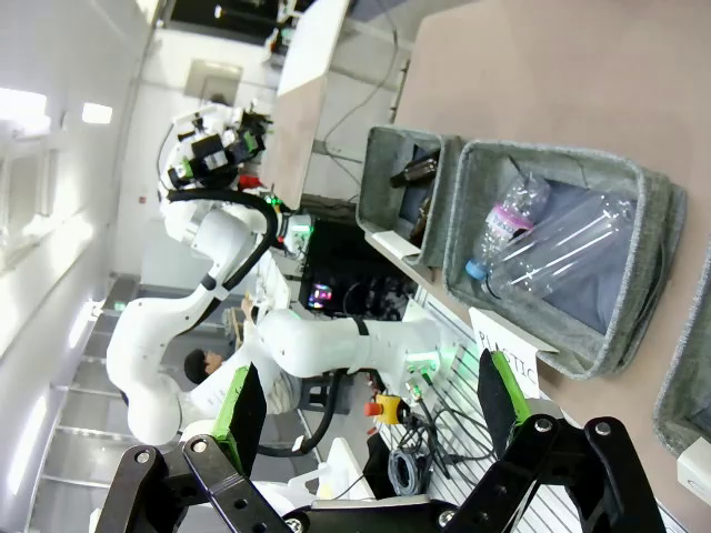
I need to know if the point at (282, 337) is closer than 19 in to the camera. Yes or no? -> No
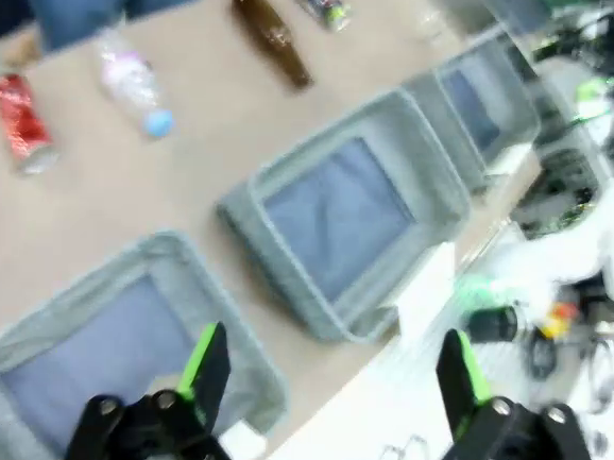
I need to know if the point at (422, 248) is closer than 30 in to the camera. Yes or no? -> Yes
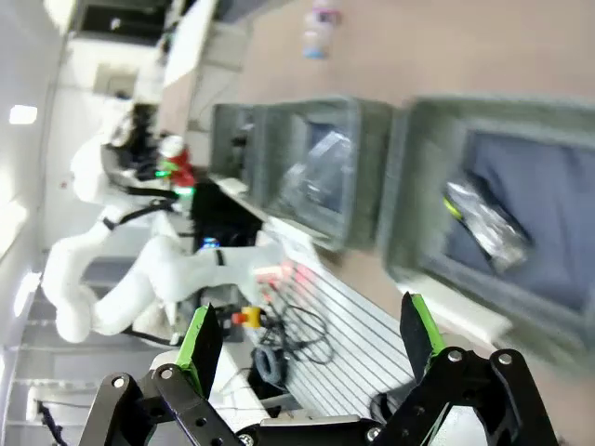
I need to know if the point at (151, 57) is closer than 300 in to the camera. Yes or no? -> Yes
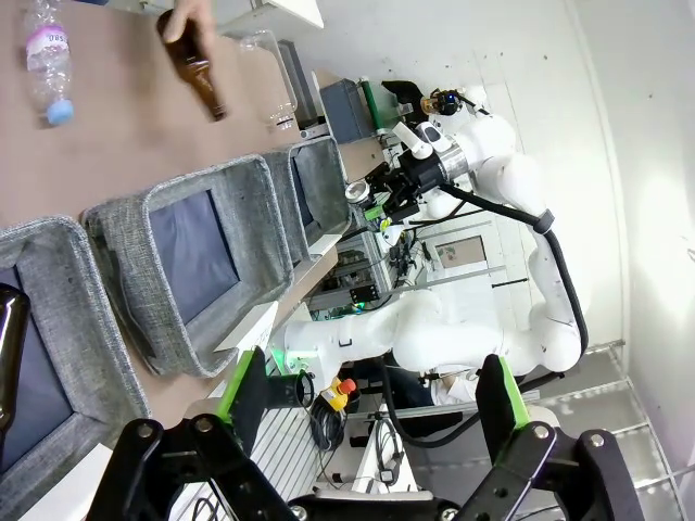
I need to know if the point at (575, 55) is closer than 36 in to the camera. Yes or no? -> No
